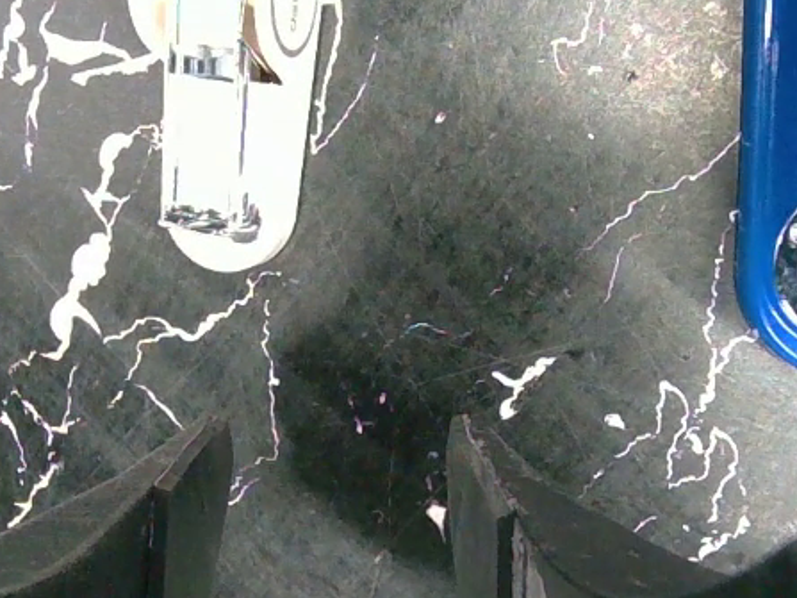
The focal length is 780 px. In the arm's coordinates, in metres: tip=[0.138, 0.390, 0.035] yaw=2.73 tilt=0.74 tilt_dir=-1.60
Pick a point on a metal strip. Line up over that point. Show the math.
Metal strip: pixel (223, 88)
Where the gripper would land: (364, 411)
Offset right in the image ≈ -0.019 m
Offset up in the image ≈ 0.065 m
Image right, in the arm's axes = (cos(yaw), sin(yaw)) = (cos(2.73), sin(2.73)) = (-0.916, 0.400)
Image up, in the arm's axes = (-sin(yaw), cos(yaw)) = (-0.400, -0.916)
Move = offset right × image right + offset up × image up = -0.019 × (-0.916, 0.400) + 0.065 × (-0.400, -0.916) = (-0.009, -0.067) m
Target = tip + move = (0.138, 0.390) + (-0.009, -0.067) = (0.129, 0.323) m
Length of the move = √((-0.009)² + (-0.067)²) = 0.068 m
Already lined up (within 0.02 m)? 0.068 ≥ 0.02, so no
